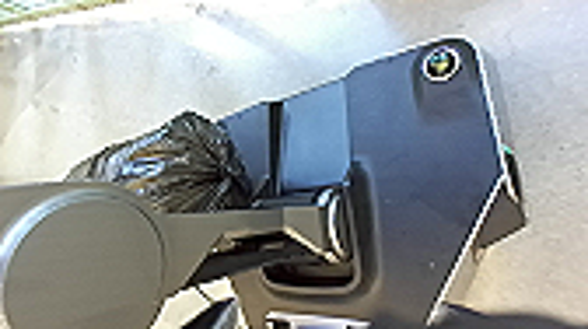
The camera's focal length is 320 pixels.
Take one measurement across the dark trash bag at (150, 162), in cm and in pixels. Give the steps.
Actual size ≈ 27.2 cm
Endpoints: (82, 162), (239, 162)
Apparent size = 239 − 82 = 157 px
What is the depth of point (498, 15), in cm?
70.3
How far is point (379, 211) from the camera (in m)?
0.52
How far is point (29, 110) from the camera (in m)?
2.33
